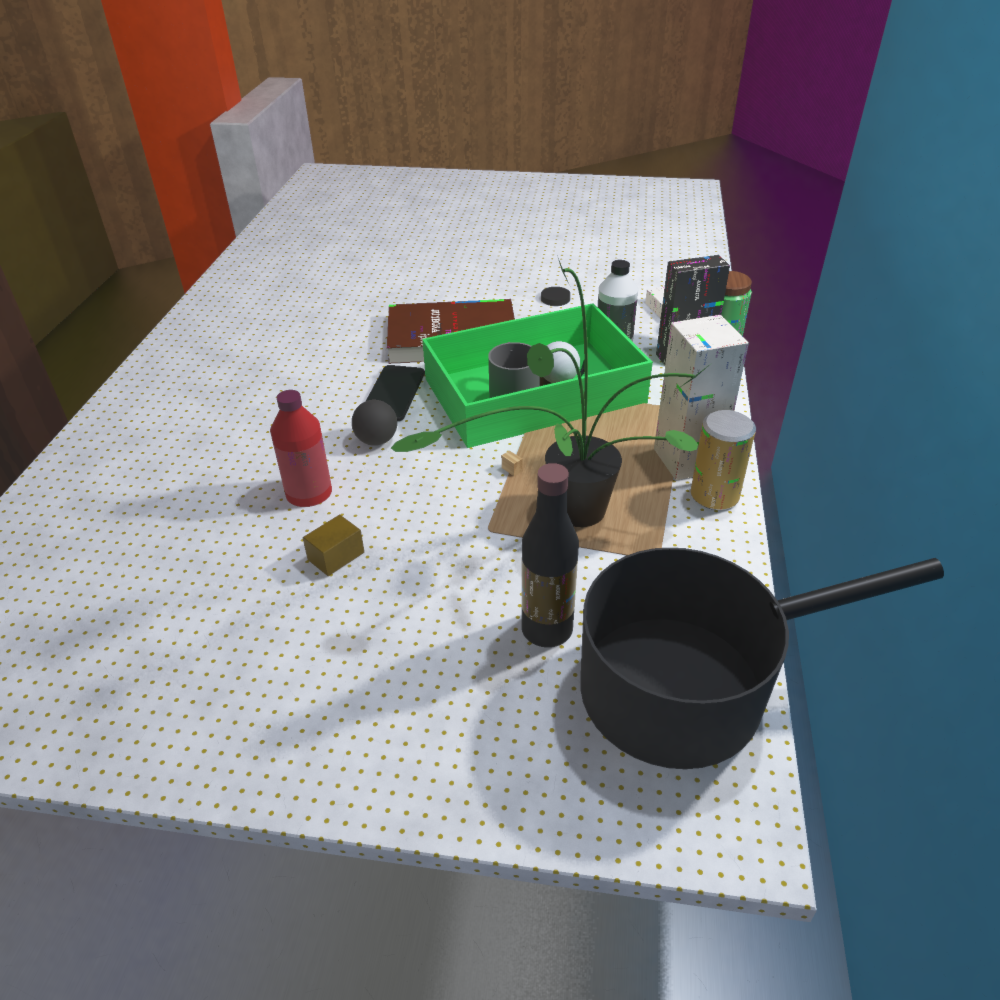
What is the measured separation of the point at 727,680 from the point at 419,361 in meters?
0.761

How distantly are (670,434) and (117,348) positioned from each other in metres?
2.730

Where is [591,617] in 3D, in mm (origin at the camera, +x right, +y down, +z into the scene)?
(97, 125, 888)

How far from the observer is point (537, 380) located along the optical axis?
1.249 m

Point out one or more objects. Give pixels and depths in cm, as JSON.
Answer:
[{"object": "box", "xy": [691, 293], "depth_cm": 130.3}, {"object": "phone", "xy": [397, 387], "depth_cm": 133.2}]

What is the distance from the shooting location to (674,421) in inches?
44.30

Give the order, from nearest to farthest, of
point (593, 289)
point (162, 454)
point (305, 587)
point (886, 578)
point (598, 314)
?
1. point (886, 578)
2. point (305, 587)
3. point (162, 454)
4. point (598, 314)
5. point (593, 289)

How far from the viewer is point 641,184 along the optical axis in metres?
1.988

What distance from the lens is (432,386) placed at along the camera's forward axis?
1.332m

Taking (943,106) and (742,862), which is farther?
(943,106)

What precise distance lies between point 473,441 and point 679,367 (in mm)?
317

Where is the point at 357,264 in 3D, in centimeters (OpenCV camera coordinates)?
(-28.8, -47.6, 168.5)

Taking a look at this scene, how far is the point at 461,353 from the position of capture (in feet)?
4.440

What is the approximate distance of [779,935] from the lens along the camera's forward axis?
1.529 metres

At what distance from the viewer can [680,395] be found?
3.581 feet

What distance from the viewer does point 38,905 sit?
5.205 feet

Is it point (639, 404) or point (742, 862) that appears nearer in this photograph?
point (742, 862)

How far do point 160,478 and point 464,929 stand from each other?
0.993 metres
